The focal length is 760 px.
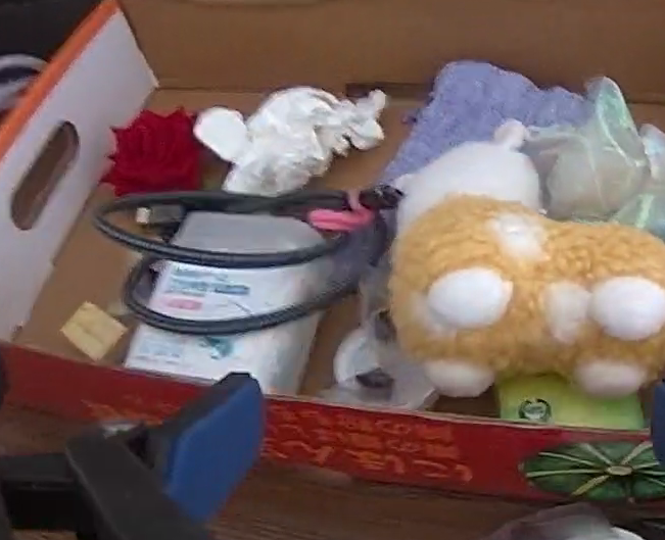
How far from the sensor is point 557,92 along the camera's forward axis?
35.7 centimetres

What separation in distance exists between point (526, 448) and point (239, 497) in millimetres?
120

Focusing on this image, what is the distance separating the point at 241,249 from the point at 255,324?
40 mm

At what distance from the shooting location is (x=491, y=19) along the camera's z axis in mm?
353

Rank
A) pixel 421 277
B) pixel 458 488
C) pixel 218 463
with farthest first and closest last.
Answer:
pixel 458 488, pixel 421 277, pixel 218 463

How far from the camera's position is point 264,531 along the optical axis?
0.889 ft

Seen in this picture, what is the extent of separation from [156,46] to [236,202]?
5.82 inches

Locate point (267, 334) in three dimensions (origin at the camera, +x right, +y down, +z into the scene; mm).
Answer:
(-24, 23, 274)

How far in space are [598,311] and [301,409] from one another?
94mm

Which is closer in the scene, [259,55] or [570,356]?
[570,356]

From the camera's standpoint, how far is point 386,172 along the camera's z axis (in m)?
0.364

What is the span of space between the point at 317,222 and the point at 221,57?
162 millimetres

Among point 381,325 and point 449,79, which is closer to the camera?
point 381,325

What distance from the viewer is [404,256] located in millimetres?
247

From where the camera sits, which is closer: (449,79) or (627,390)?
(627,390)

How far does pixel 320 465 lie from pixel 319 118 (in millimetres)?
164

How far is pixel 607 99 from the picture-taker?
0.273 meters

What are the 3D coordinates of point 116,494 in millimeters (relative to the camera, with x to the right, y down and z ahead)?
(-24, 25, 79)

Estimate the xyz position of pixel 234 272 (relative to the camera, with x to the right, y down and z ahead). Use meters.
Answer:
(-0.038, 0.001, 0.293)

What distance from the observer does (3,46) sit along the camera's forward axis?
486 mm

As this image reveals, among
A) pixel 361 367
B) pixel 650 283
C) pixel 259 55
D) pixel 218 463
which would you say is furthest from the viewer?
pixel 259 55

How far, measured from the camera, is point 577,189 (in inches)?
10.98

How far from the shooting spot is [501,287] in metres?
0.226
